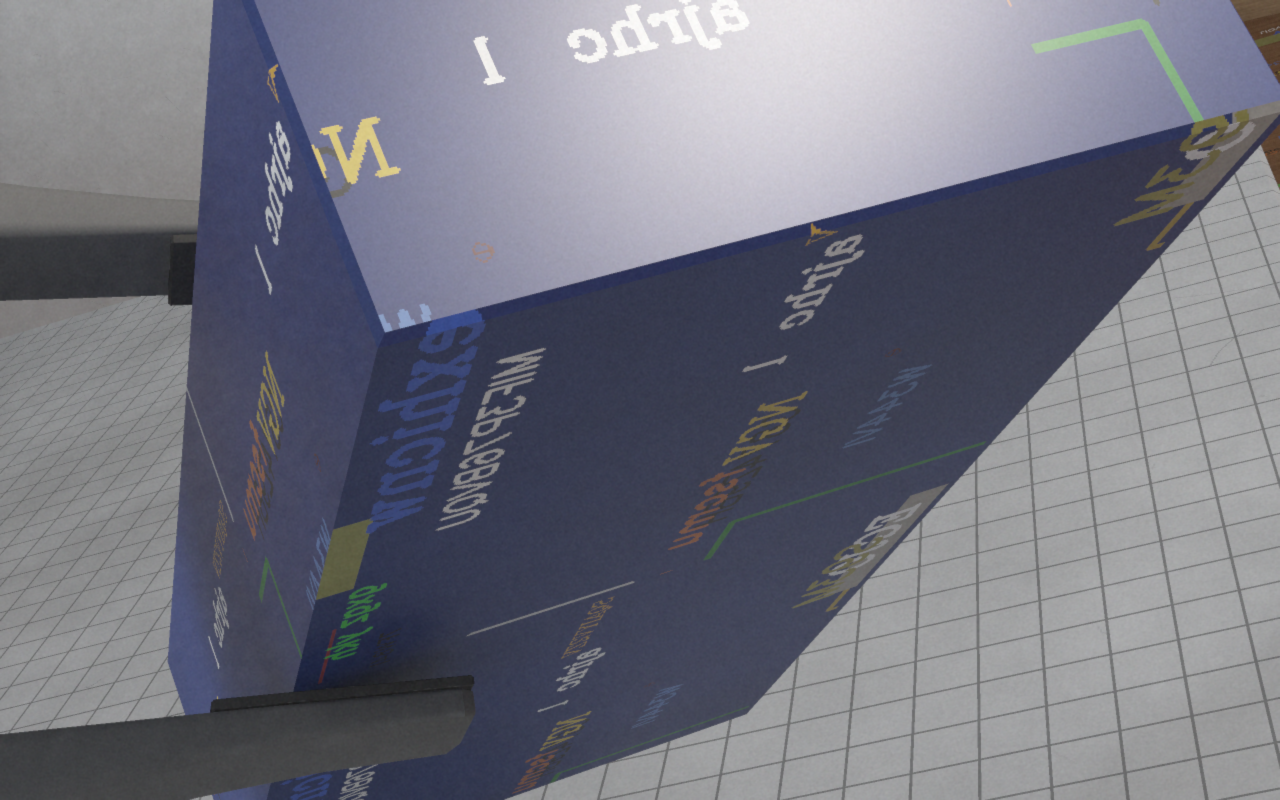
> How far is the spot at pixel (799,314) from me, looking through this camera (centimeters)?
19.0
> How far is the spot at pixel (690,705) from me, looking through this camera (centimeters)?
33.2
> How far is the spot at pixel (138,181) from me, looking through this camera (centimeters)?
104.9
